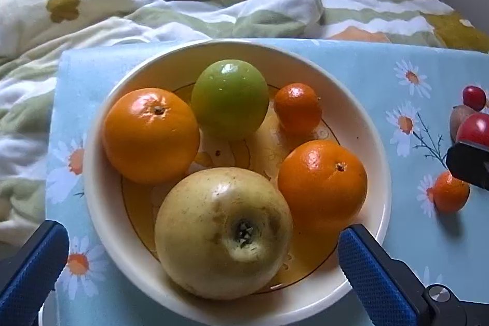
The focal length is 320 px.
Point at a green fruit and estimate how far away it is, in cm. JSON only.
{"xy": [231, 97], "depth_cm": 19.2}
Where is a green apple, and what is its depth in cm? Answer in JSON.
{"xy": [222, 226], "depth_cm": 13.4}
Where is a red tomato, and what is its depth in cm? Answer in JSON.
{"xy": [479, 127], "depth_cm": 11.1}
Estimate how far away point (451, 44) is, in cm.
54.5
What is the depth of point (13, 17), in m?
0.490
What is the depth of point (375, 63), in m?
0.303
